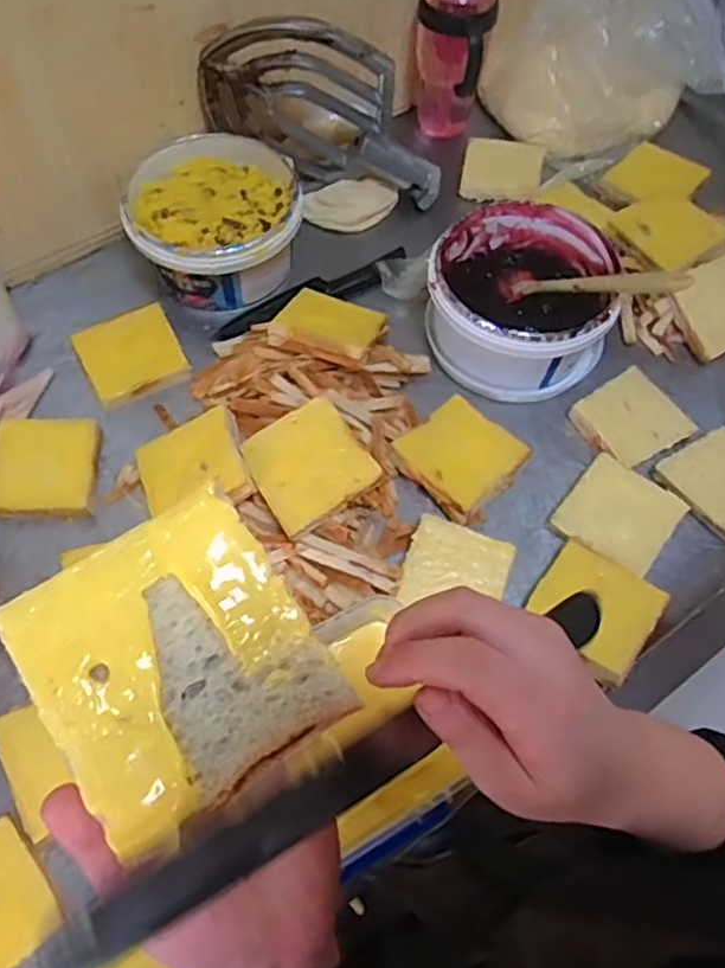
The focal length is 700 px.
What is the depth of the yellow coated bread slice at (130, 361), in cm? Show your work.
Endpoints: (84, 372), (176, 335)
Actual span ≈ 11.5 cm
Span in the image = √((176 − 84)² + (372 − 335)²) = 99 px
Distance = focal length × actual span ÷ span in the image = 700 × 11.5 ÷ 99 = 81.3 cm
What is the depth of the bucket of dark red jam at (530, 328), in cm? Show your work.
Endpoints: (522, 200), (522, 403)
Actual span ≈ 23.3 cm
Span in the image = 403 − 200 = 203 px
Distance = focal length × actual span ÷ span in the image = 700 × 23.3 ÷ 203 = 80.3 cm
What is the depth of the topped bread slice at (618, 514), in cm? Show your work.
Endpoints: (572, 487), (666, 543)
Actual span ≈ 11.3 cm
Span in the image = √((666 − 572)² + (543 − 487)²) = 109 px
Distance = focal length × actual span ÷ span in the image = 700 × 11.3 ÷ 109 = 72.6 cm
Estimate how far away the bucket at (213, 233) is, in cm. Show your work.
Endpoints: (211, 132), (211, 322)
Actual span ≈ 23.3 cm
Span in the image = 322 − 132 = 190 px
Distance = focal length × actual span ÷ span in the image = 700 × 23.3 ÷ 190 = 85.8 cm
